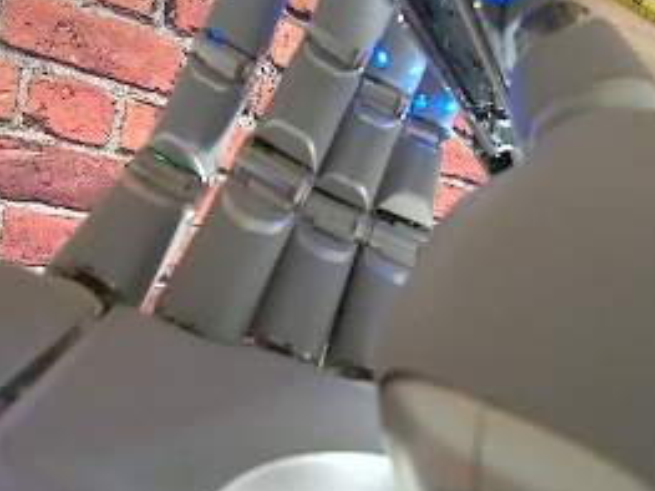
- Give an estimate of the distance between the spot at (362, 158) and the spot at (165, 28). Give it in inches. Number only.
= 22
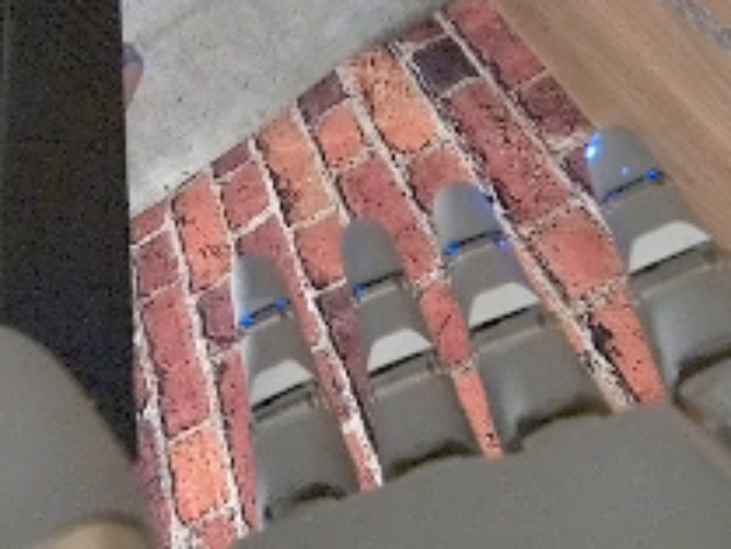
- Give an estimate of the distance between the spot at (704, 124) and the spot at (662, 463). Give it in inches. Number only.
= 20
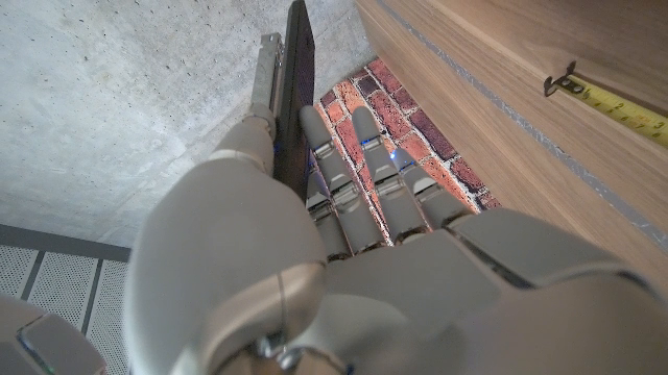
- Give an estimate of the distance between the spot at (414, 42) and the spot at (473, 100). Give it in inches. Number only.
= 7
